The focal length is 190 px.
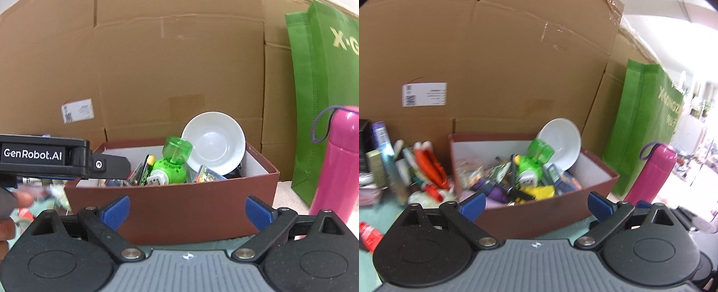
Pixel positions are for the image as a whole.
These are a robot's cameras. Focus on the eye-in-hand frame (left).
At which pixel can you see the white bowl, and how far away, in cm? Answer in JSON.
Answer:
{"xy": [214, 142], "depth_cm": 32.6}

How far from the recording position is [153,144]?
0.357m

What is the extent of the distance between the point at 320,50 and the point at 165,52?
248 mm

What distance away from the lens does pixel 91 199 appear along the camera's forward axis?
0.210m

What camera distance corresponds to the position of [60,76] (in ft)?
0.996

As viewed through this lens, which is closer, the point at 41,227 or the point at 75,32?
the point at 41,227

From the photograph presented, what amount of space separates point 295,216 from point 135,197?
173 mm

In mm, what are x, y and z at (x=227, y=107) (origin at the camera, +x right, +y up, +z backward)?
(86, 71, -339)

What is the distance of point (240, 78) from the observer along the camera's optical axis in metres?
0.320

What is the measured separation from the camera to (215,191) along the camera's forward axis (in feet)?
0.693

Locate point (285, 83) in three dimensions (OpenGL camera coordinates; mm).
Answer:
(202, 122, -316)

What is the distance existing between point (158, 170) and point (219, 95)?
0.168m

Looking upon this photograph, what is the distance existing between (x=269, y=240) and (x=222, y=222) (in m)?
0.180

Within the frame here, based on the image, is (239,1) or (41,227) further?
(239,1)

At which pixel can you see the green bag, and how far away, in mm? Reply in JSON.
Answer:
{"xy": [343, 91], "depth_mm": 179}

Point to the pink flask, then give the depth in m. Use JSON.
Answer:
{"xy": [343, 161], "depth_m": 0.132}

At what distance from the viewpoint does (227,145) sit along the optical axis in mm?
315

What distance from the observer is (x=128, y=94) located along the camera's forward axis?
0.325 metres

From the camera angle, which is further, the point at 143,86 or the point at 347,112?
the point at 143,86

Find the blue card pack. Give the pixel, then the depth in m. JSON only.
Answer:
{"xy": [209, 175], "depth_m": 0.296}

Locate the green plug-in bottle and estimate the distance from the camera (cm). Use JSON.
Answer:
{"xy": [169, 170], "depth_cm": 28.8}

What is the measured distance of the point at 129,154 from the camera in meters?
0.359
